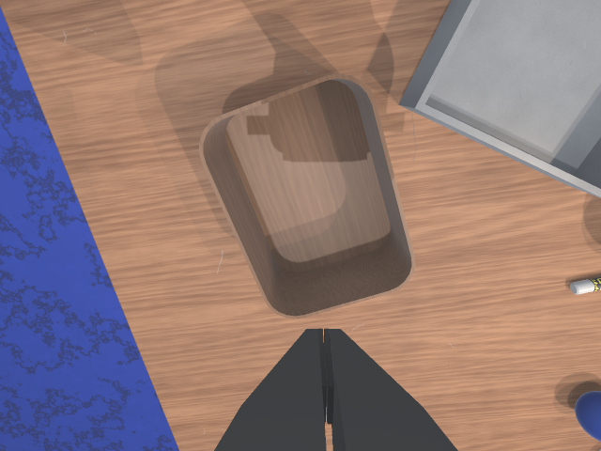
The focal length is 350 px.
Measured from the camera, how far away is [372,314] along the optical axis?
0.996 feet

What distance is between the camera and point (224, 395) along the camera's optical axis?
1.117ft

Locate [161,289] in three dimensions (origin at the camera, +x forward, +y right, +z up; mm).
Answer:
(296, -118, -55)

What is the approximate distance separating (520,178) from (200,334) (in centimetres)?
29.1

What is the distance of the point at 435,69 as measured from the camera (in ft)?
0.64

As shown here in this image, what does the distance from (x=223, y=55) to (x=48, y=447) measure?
2165 millimetres

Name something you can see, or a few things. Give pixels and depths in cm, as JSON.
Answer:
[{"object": "bin", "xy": [311, 196], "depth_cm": 26.1}, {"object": "tray", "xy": [519, 83], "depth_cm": 23.0}]

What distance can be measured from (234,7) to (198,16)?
2.3cm

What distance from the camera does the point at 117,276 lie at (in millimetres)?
292

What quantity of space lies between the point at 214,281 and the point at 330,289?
0.339 ft

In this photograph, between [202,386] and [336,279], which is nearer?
[336,279]

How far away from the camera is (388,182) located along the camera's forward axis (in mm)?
211

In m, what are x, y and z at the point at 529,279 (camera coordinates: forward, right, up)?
(0.289, 0.189, -0.045)

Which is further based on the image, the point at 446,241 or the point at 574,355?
the point at 574,355

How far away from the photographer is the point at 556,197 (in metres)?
0.26

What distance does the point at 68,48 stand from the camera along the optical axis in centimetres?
22.8

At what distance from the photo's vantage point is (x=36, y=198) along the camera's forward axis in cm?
118.9

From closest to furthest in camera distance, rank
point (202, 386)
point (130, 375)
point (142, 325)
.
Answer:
point (142, 325) → point (202, 386) → point (130, 375)
